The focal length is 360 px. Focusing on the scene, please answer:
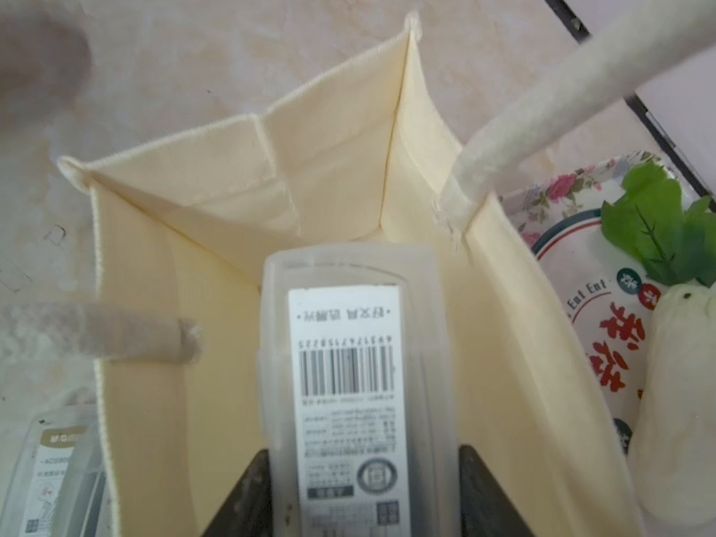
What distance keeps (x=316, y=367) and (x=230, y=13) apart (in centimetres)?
36.4

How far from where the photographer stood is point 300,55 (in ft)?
1.046

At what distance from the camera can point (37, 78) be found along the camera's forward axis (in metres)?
0.295

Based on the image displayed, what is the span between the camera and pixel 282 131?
4.87 inches

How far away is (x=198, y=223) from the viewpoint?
14.2cm

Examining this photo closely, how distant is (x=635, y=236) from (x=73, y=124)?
1.398ft

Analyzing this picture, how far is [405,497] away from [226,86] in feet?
1.038

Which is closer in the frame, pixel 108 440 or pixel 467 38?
pixel 108 440

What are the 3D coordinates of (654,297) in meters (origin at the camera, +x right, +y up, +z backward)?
(0.209, -0.019, -0.246)

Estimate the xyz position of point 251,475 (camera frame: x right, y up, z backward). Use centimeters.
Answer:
(-2.3, -4.1, -7.7)

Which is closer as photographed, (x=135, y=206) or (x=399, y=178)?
(x=135, y=206)

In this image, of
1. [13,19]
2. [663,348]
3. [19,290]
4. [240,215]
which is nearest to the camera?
[240,215]

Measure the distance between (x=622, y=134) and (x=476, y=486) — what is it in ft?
1.156

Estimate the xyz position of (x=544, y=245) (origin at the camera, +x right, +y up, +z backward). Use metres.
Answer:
(0.132, 0.015, -0.249)

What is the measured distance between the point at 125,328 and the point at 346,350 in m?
0.062

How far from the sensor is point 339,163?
150 millimetres

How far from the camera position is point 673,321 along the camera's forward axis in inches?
8.14

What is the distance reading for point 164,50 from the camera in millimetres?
312

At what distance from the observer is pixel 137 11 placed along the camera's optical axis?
32.6cm

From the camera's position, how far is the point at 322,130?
5.19 inches

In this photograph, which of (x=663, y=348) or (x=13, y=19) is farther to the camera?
(x=13, y=19)

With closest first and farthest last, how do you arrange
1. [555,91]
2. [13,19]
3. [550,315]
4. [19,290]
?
[555,91] < [550,315] < [19,290] < [13,19]

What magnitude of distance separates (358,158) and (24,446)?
0.722ft
